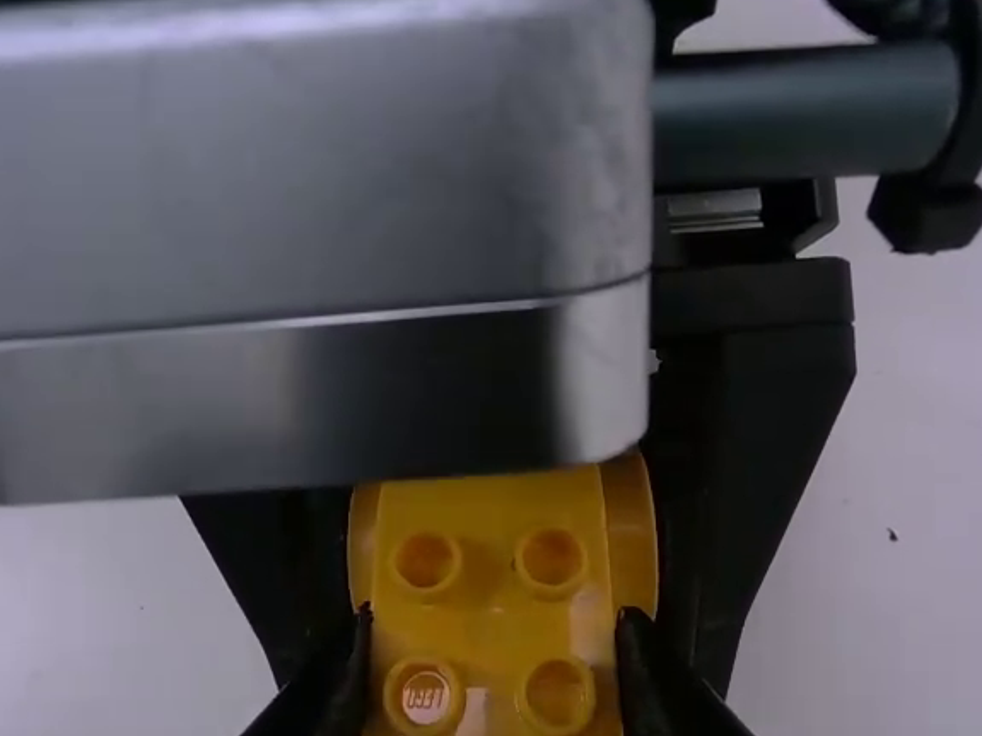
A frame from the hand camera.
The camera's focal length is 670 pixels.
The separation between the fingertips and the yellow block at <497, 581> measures 1.3 cm.
